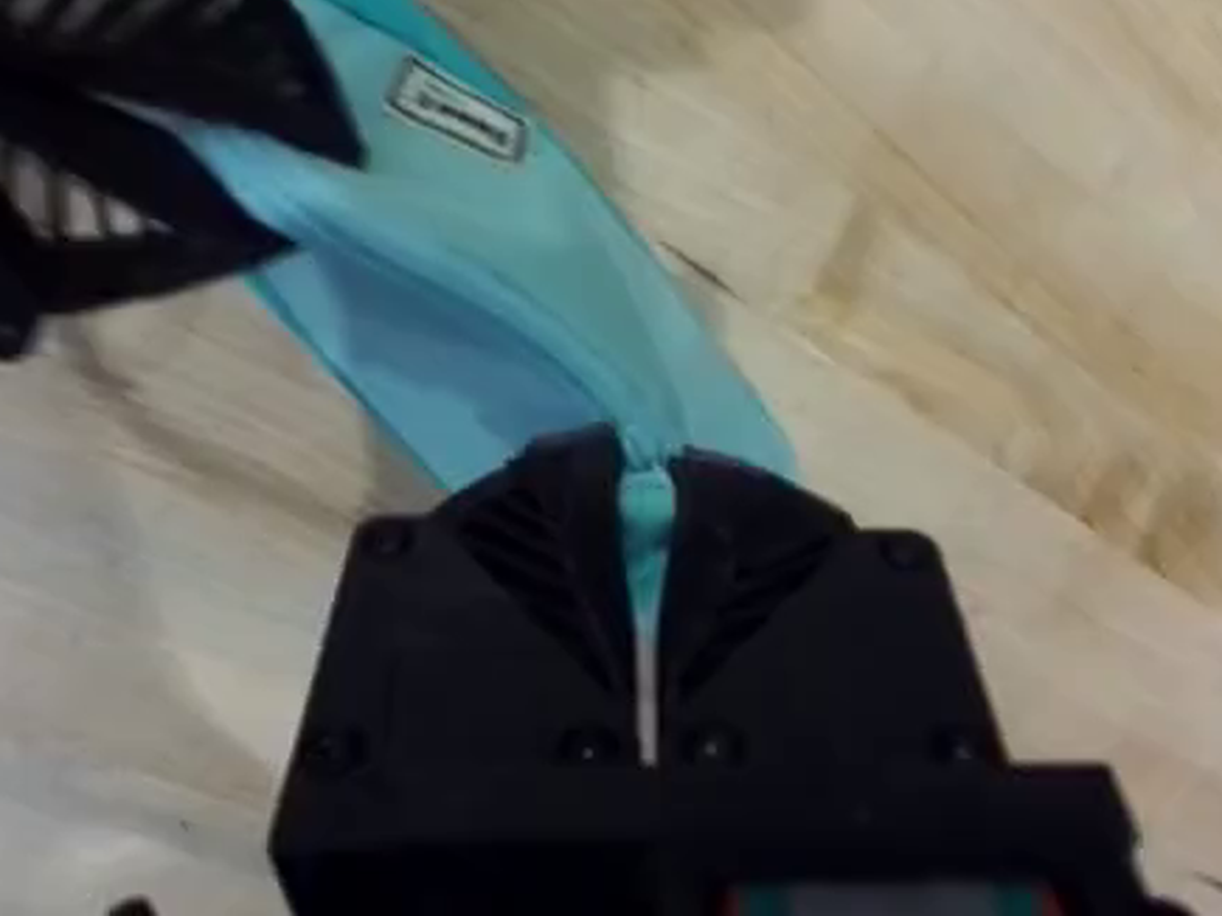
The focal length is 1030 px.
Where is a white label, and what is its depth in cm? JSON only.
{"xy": [436, 102], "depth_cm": 22.4}
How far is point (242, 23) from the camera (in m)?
0.167
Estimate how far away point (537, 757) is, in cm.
12.5
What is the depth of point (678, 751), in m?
0.125
